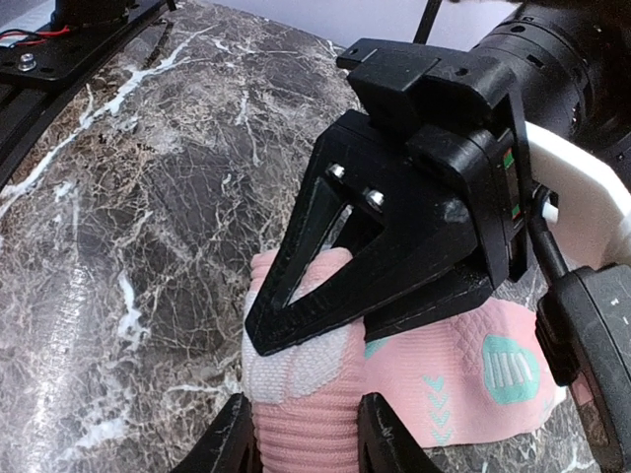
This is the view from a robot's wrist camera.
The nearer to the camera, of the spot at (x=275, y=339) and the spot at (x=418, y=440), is the spot at (x=275, y=339).
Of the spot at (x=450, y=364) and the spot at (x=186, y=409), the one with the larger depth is the spot at (x=450, y=364).
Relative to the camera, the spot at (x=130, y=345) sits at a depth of 11.0 cm.
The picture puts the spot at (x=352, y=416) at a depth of 9.0 cm.
